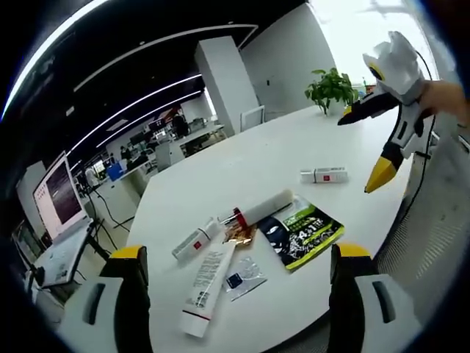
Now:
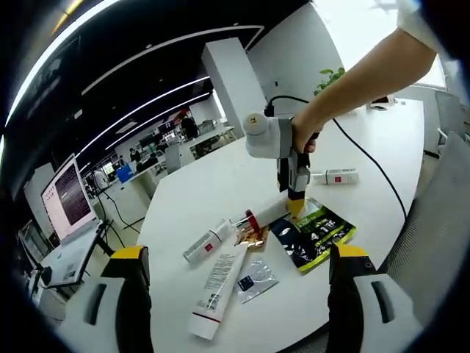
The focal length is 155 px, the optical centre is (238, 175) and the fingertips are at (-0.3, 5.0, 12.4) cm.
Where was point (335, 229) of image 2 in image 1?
[323, 227]
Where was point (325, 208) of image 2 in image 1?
[313, 206]
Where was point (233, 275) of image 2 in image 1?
[222, 272]
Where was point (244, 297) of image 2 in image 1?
[232, 295]
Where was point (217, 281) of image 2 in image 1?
[205, 278]
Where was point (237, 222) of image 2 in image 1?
[225, 220]
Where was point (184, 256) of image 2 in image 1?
[173, 254]
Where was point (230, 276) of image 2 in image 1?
[219, 274]
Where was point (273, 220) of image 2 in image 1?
[261, 218]
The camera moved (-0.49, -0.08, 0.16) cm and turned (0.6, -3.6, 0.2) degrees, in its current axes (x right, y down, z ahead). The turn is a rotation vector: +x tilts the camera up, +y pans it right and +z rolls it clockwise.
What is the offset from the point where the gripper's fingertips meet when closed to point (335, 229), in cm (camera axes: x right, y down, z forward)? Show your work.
Match in image 1: (323, 227)
Lens distortion: too large to triangulate
Depth by eye ≈ 21.5 cm
Right of the camera ≈ 16.6 cm
Down from the camera ≈ 9.1 cm
From the fingertips = (right, down, depth) - fingertips = (16.6, 9.1, 21.5) - (-0.3, 5.0, 12.4) = (16.9, 4.1, 9.1) cm
Between the fingers? no
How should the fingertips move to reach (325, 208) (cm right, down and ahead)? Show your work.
Match in image 1: (313, 206)
Lens distortion: too large to triangulate
Depth by eye ≈ 26.8 cm
Right of the camera ≈ 17.3 cm
Down from the camera ≈ 6.5 cm
From the fingertips = (right, down, depth) - fingertips = (17.3, 6.5, 26.8) - (-0.3, 5.0, 12.4) = (17.6, 1.5, 14.4) cm
Between the fingers? no
